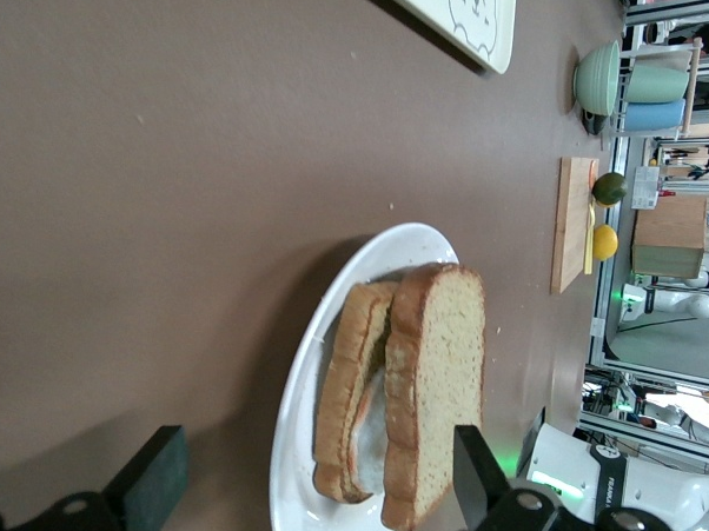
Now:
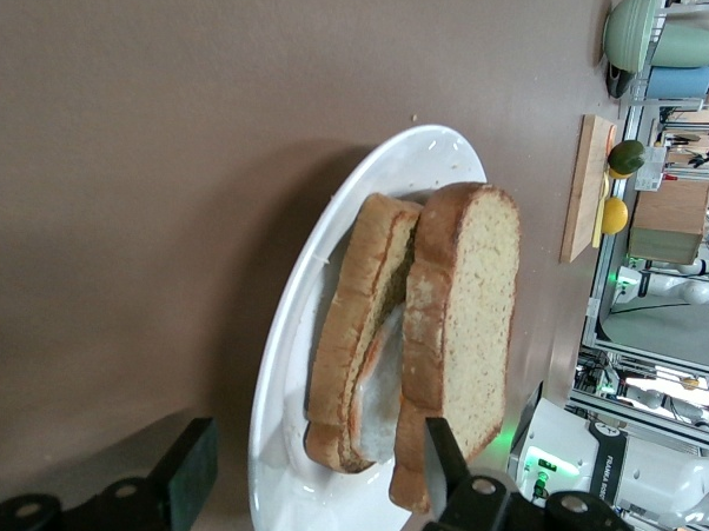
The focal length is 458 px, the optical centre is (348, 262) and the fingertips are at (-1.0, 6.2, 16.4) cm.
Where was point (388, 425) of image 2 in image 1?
[380, 462]
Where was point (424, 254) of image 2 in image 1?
[398, 327]
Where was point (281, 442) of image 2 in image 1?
[294, 481]
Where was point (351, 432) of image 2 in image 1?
[350, 470]
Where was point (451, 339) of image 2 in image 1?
[423, 393]
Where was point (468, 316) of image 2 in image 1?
[437, 372]
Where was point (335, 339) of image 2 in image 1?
[332, 396]
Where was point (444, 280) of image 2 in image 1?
[413, 349]
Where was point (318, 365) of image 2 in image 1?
[321, 417]
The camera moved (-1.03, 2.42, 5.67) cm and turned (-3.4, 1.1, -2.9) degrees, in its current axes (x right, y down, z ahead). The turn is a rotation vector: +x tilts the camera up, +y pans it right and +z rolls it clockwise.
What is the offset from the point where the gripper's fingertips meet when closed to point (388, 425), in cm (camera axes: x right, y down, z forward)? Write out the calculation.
Same point in image 1: (380, 462)
Lens distortion: small
Corrected for the turn = (380, 462) rotated by (3.4, -1.1, 2.9) degrees = (361, 431)
Shift in x = 361 - 388 = -27 px
Pixels from centre = 361 - 348 = 13 px
Depth = (focal length * move right - pixels from centre * move ahead) / shift = (458 * (-1.03) - 13 * 5.67) / (-27) = (-471.74 - 73.71) / (-27) = -545.45 / (-27) = 20.2 cm
Right of the camera = (x - centre x) * depth / focal length = (388 - 348) * 20.2 / 458 = 1.8 cm
Down from the camera = (y - centre y) * depth / focal length = (425 - 262) * 20.2 / 458 = 7.2 cm
Offset = (right, down, depth) - fingertips = (1.8, 7.2, 20.2) - (-1.0, 6.2, 16.4) = (2.8, 1.0, 3.8) cm
Between the fingers? no
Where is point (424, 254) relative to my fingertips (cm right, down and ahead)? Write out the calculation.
Same point in image 1: (398, 327)
Lens distortion: small
Corrected for the turn = (398, 327) rotated by (3.4, -1.1, 2.9) degrees = (386, 302)
Shift in y = 302 - 254 = 48 px
Pixels from centre = 302 - 262 = 40 px
Depth = (focal length * move down - pixels from centre * move ahead) / shift = (458 * 2.42 - 40 * 5.67) / 48 = (1108.36 - 226.8) / 48 = 881.56 / 48 = 18.4 cm
Right of the camera = (x - centre x) * depth / focal length = (424 - 348) * 18.4 / 458 = 3.1 cm
Down from the camera = (y - centre y) * depth / focal length = (254 - 262) * 18.4 / 458 = -0.3 cm
Offset = (right, down, depth) - fingertips = (3.1, -0.3, 18.4) - (-1.0, 6.2, 16.4) = (4.1, -6.5, 2.0) cm
Between the fingers? no
